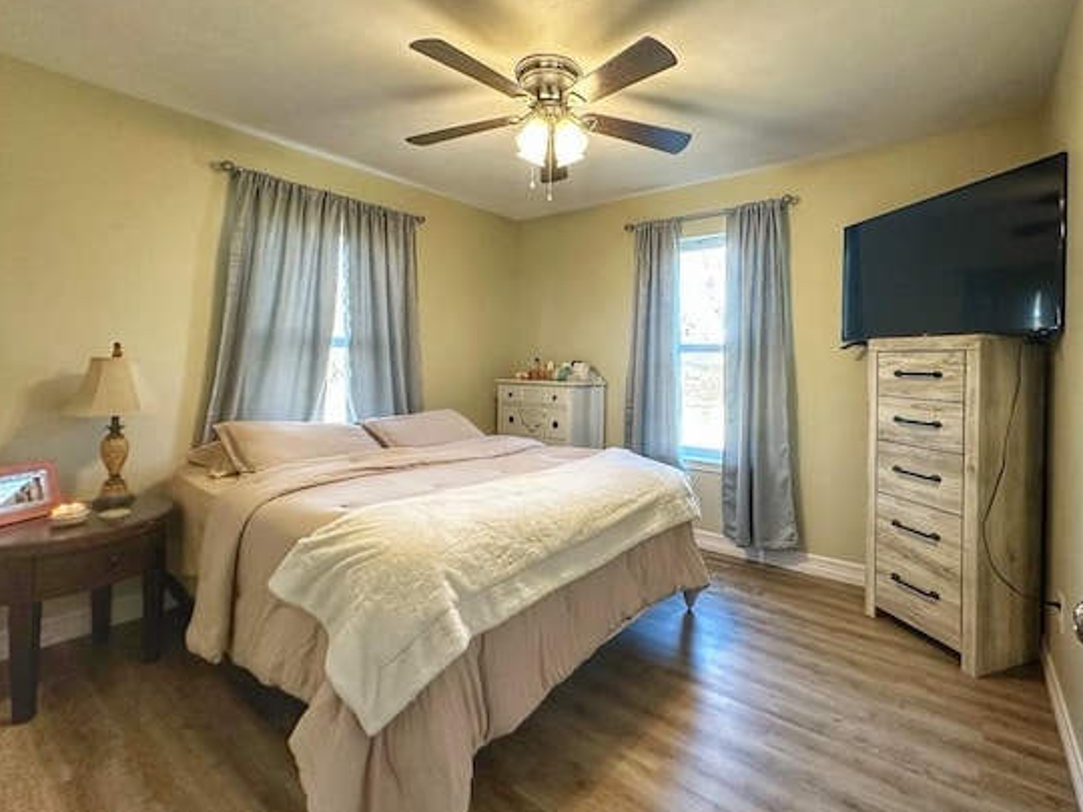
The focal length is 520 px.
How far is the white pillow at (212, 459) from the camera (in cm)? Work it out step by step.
Edge pixels: (186, 460), (232, 461)
True size ≈ 23.0 cm
Size in pixels = sqrt((232 - 186)^2 + (461 - 460)^2) = 46 px
Distance = focal length * true size / size in pixels = 520 * 23.0 / 46 = 260.0 cm
